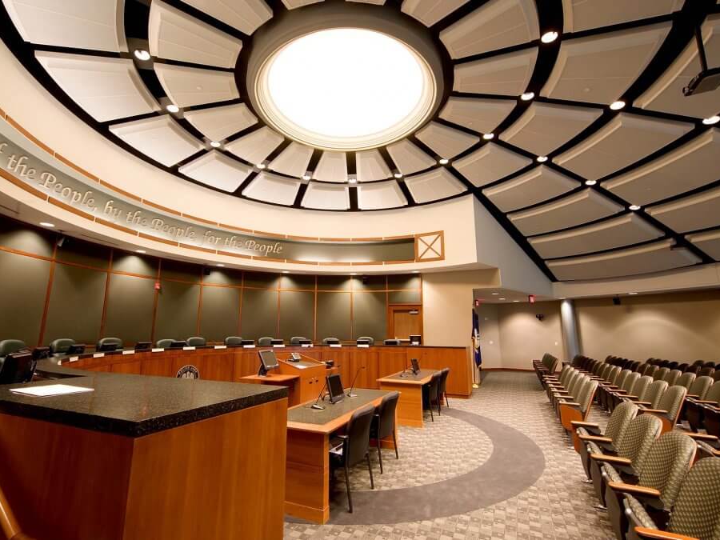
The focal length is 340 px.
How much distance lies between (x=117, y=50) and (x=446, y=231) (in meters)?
7.53

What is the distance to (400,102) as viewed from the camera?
20.9ft

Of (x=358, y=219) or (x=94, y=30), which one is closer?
(x=94, y=30)

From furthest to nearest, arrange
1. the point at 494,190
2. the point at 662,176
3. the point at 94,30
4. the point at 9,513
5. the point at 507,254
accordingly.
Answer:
the point at 507,254
the point at 494,190
the point at 662,176
the point at 94,30
the point at 9,513

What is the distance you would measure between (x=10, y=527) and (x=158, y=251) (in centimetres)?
800

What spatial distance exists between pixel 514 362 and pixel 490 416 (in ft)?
28.6

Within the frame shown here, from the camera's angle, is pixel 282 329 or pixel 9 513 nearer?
pixel 9 513

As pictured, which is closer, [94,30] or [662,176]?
[94,30]

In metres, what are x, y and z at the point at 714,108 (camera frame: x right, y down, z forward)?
(5.25, -2.39, 4.71)

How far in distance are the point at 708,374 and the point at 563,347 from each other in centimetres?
654

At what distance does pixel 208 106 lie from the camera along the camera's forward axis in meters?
5.99

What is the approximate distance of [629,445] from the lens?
2.74 meters

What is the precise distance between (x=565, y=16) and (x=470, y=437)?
570cm

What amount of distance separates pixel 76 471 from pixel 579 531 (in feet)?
11.1

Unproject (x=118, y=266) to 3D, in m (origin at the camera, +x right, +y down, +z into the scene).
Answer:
(-5.51, -0.07, 8.13)

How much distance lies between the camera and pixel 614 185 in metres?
7.09

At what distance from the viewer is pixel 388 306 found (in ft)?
35.2

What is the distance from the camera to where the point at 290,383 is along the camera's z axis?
6235 mm

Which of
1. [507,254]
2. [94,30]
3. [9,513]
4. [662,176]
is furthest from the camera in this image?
[507,254]

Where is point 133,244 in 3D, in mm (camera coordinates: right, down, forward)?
(-4761, -541, 7470)

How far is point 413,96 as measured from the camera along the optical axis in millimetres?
6073

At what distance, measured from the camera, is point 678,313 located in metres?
10.9

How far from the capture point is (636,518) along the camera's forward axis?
5.81 ft
